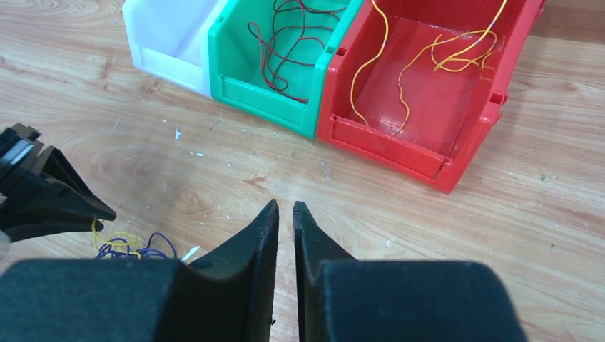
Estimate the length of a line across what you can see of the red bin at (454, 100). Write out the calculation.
Actual size ≈ 12.2 cm
Edge pixels: (344, 37), (505, 100)
Size in the image = sqrt((505 - 344)^2 + (100 - 37)^2) = 173 px
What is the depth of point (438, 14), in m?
0.296
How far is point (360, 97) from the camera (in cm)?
30.4
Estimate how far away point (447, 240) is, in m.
0.250
